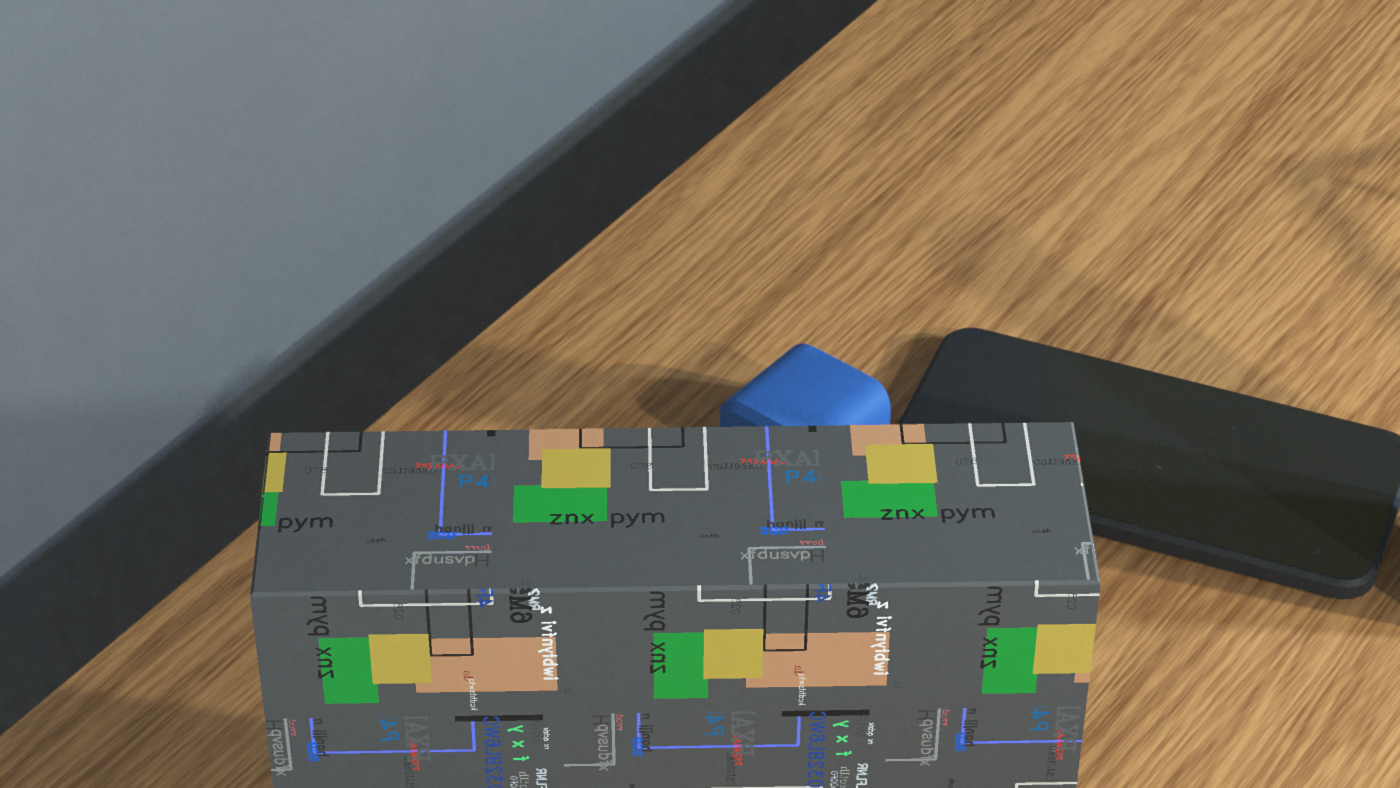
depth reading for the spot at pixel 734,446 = 0.80 m
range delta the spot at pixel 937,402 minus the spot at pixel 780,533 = 0.26 m
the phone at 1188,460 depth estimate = 1.02 m
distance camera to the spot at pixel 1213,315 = 1.08 m
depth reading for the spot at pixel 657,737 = 0.79 m
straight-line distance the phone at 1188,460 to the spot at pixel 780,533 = 0.28 m
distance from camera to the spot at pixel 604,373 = 1.06 m
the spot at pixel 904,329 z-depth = 1.08 m
